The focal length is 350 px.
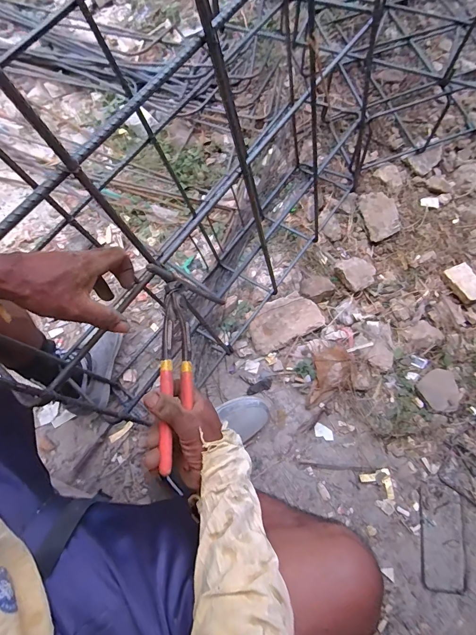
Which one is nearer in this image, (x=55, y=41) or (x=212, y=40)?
(x=212, y=40)

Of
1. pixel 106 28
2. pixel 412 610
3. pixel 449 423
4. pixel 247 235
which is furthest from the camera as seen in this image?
pixel 106 28

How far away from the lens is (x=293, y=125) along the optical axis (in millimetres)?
1028

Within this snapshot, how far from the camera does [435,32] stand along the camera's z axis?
1119 millimetres

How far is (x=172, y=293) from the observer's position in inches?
17.20

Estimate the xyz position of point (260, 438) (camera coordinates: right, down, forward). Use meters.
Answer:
(0.052, 0.273, 0.800)

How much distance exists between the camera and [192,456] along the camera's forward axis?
0.384m

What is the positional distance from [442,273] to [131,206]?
83.8 cm

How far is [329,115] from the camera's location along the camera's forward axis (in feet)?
3.452

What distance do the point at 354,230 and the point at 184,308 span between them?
2.182 ft

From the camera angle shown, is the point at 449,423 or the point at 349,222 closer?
the point at 449,423

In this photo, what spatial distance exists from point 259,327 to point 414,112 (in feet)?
2.635

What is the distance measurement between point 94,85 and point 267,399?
107.3cm

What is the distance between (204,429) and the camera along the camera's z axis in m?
0.385

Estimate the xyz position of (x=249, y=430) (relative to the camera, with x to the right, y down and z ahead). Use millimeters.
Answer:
(25, 242, 760)

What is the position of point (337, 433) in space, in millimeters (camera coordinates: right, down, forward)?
(223, 259, 792)

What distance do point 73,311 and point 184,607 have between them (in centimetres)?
31.6

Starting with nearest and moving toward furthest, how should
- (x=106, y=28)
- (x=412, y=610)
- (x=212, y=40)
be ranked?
(x=212, y=40)
(x=412, y=610)
(x=106, y=28)

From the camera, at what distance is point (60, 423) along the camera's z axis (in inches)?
31.33

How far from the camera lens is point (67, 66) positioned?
110.3cm

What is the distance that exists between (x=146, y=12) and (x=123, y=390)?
1.247 m

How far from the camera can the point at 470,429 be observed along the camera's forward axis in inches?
30.97

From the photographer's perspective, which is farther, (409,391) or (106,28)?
(106,28)
